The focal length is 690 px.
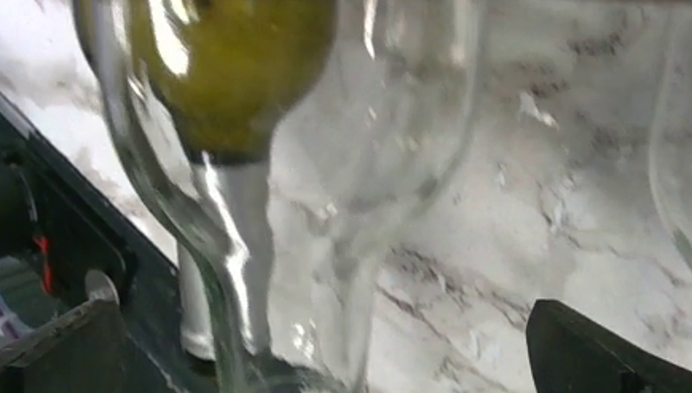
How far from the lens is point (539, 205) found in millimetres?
238

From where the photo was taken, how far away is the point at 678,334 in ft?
0.724

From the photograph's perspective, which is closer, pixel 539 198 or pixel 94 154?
pixel 539 198

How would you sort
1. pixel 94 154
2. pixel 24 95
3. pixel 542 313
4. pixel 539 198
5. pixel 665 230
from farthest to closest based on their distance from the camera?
pixel 24 95 > pixel 94 154 > pixel 539 198 > pixel 665 230 > pixel 542 313

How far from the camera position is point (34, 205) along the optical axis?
41.0cm

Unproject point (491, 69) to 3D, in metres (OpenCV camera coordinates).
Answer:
(0.050, -0.043, 0.237)

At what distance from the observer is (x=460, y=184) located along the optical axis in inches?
10.02

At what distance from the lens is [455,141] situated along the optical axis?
0.239m

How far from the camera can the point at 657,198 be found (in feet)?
0.707

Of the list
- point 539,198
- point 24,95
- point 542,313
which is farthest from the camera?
point 24,95

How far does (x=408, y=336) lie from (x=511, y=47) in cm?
12.3

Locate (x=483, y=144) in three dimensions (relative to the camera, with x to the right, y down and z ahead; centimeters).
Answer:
(4.9, -1.8, 24.6)

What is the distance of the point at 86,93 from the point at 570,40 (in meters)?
0.259

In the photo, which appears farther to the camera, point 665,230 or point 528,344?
point 665,230

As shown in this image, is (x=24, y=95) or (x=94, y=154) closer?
(x=94, y=154)

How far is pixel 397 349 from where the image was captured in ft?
0.952

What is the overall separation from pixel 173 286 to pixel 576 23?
9.78 inches

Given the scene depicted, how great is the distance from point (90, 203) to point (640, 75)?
0.302 meters

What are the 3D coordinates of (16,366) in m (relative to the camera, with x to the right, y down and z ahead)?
(-0.050, 0.026, 0.104)

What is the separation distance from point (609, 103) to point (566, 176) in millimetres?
28

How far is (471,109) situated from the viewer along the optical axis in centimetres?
24.0

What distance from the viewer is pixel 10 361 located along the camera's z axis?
10.5 cm

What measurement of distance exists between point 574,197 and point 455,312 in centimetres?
6.8
